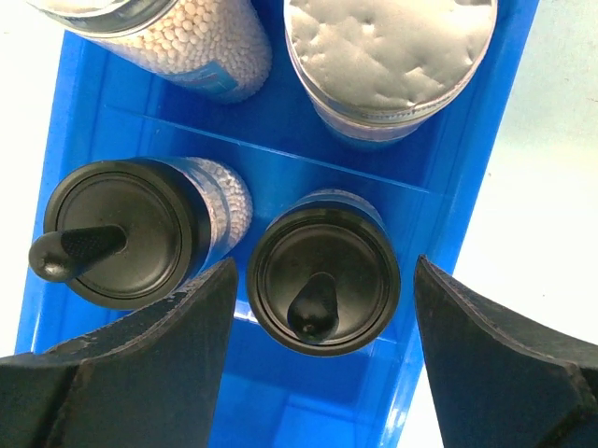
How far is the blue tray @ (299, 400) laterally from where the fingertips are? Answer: The TCP must translate sideways to align with the blue tray @ (299, 400), by 19 mm to the left.
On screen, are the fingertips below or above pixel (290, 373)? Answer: In the shot, the fingertips are above pixel (290, 373).
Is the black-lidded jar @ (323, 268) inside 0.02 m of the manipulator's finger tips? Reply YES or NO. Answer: YES
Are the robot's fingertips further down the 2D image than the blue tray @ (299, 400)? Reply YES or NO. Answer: NO.
